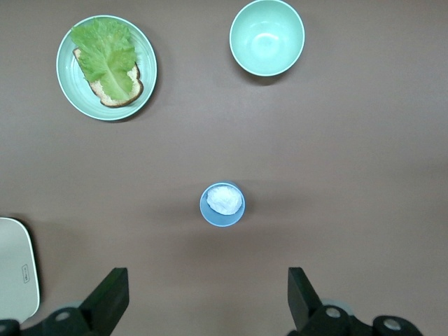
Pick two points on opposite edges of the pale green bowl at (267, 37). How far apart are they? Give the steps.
Real span: about 13.7 cm
Edge pixels: (229, 38), (304, 38)
Span in pixels = 304 - 229 = 75 px
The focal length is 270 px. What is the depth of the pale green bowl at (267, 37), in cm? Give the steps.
Depth = focal length * real span / span in pixels = 270 * 13.7 / 75 = 49.3 cm
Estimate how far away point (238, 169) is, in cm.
56.9
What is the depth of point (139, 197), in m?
0.58
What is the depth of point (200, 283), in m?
0.60
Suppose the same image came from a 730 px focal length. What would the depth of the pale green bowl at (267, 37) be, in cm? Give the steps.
Depth = focal length * real span / span in pixels = 730 * 13.7 / 75 = 133.3 cm
